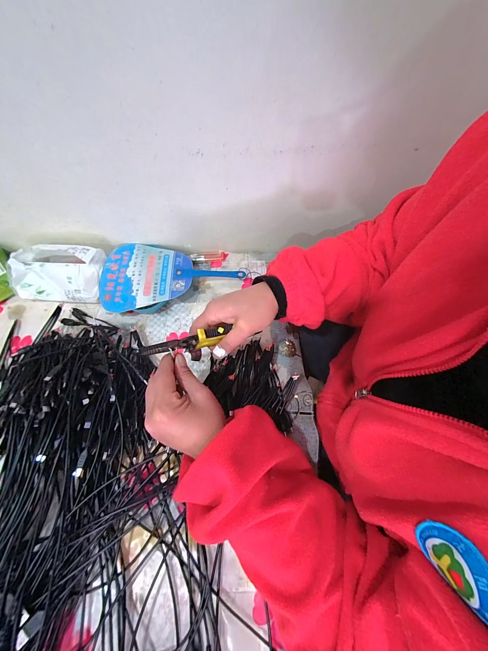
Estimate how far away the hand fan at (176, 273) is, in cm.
46.3
